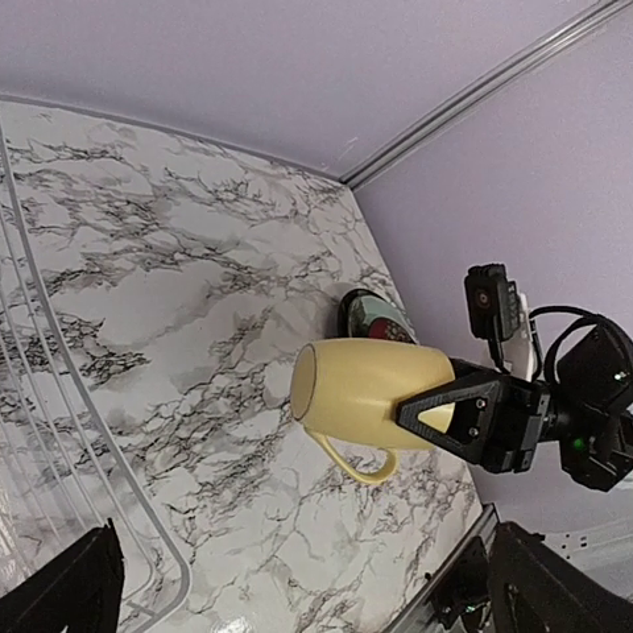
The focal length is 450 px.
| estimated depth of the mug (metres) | 0.281 |
